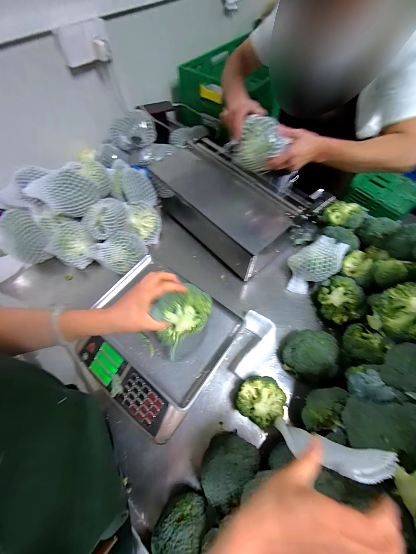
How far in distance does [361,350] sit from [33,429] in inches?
24.18

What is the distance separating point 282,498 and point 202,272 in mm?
552

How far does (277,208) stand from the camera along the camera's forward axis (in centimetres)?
65.2

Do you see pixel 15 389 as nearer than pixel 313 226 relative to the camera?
Yes

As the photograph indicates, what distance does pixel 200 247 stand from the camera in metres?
0.737

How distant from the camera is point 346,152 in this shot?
522 mm

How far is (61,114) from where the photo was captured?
77.2cm

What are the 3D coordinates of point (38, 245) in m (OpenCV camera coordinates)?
(-0.522, -0.097, 0.646)

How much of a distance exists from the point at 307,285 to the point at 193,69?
38.15 inches

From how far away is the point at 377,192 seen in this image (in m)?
1.418

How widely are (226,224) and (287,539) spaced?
71.3 cm

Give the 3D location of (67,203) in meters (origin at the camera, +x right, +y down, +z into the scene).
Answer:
(-0.391, -0.205, 0.586)

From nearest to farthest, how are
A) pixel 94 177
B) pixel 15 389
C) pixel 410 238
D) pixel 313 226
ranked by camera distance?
pixel 15 389, pixel 410 238, pixel 94 177, pixel 313 226

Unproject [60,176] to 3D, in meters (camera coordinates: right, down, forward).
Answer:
(-0.404, -0.276, 0.576)

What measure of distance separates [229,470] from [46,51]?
121.3 cm

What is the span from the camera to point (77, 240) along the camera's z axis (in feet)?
2.118

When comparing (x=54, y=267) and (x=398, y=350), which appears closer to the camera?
(x=398, y=350)

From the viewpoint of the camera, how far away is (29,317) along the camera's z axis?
340mm

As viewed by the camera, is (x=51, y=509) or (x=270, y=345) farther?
(x=270, y=345)

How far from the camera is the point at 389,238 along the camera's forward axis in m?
0.583

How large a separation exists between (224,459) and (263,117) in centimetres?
75.4

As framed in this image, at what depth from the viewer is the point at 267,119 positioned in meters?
0.505

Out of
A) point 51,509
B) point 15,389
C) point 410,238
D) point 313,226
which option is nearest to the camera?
point 51,509
